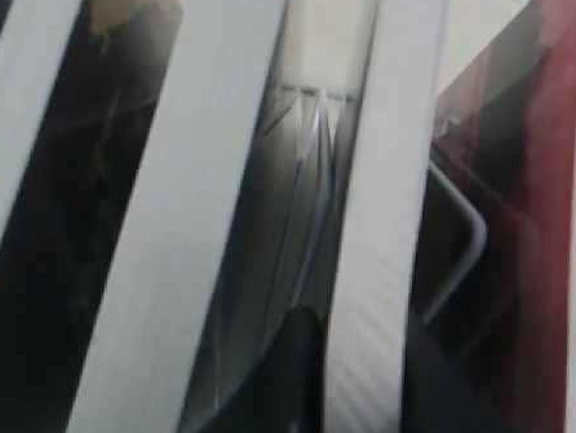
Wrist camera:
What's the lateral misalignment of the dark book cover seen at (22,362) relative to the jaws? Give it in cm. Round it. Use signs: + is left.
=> 6
